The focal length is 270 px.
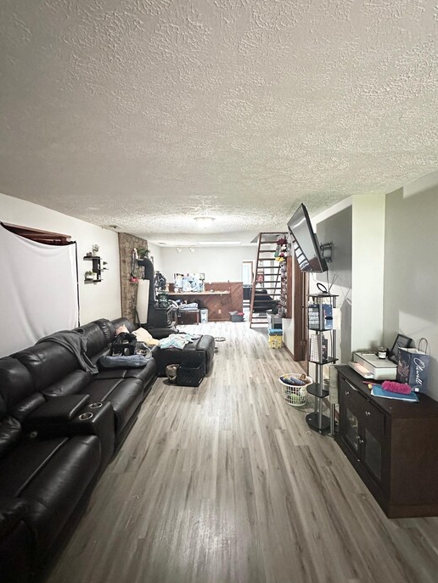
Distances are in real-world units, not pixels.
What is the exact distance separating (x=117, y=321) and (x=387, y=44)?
4820 mm

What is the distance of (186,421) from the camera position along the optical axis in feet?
10.3

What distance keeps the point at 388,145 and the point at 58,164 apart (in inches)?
85.3

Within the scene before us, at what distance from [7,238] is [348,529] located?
3.61 metres

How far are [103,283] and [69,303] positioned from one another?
1.34m

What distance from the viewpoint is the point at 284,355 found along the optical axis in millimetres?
5378

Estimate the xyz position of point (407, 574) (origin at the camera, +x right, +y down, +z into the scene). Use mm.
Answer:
(1050, 1566, 1506)

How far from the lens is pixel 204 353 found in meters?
4.31

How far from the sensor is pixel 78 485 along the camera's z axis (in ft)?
5.78

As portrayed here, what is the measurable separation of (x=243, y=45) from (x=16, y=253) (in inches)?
111

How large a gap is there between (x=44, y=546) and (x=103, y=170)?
7.39 feet

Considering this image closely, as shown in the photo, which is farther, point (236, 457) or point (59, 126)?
point (236, 457)

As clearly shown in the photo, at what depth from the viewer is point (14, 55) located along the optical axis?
910 millimetres

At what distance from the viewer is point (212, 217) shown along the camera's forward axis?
4.04 metres

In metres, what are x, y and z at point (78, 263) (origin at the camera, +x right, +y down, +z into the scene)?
(-2.06, -0.43, 4.07)

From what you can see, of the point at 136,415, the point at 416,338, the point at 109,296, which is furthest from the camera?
the point at 109,296

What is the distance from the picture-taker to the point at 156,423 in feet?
10.2

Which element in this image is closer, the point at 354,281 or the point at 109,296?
the point at 354,281

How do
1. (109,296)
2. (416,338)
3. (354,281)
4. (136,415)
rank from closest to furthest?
1. (416,338)
2. (354,281)
3. (136,415)
4. (109,296)

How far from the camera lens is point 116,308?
18.1 ft

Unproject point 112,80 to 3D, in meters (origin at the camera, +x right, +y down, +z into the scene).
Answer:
(-0.40, -0.81, 1.02)

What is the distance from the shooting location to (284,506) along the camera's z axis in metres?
1.96

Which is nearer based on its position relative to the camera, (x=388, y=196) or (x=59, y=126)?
(x=59, y=126)
